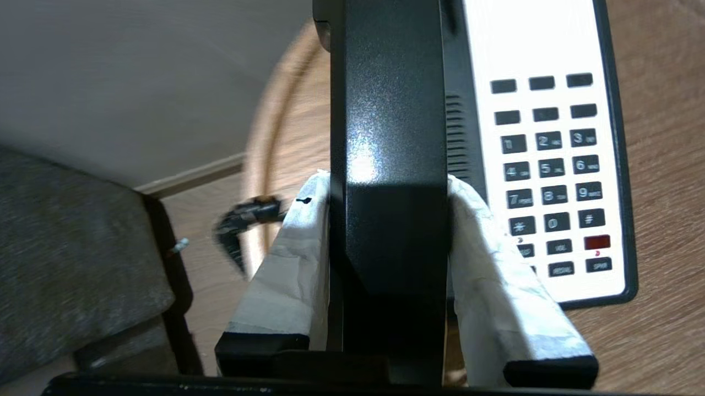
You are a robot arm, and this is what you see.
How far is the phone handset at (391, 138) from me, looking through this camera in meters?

Roughly 0.108 m

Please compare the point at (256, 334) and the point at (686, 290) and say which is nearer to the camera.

The point at (256, 334)

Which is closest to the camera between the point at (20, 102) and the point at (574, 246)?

The point at (574, 246)

